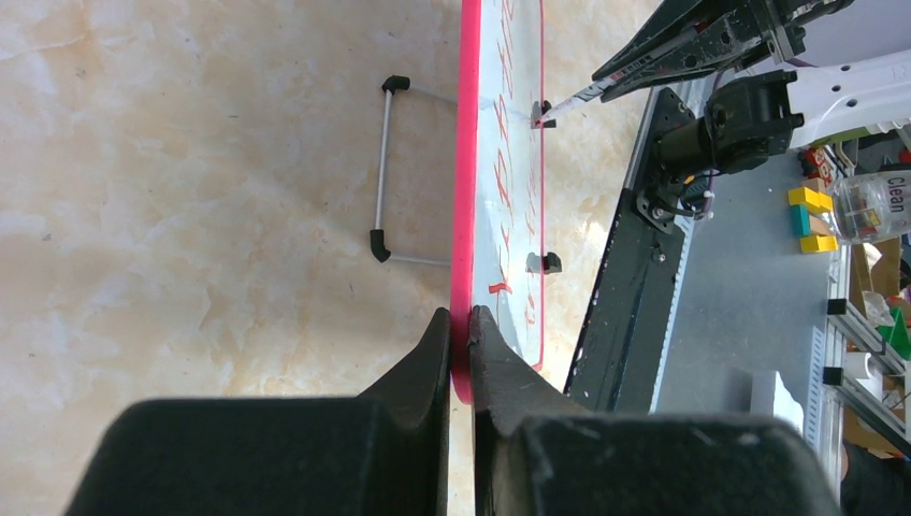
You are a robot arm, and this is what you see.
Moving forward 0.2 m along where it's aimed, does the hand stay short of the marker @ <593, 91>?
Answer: yes
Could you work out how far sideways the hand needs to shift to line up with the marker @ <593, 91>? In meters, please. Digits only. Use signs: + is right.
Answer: +0.098
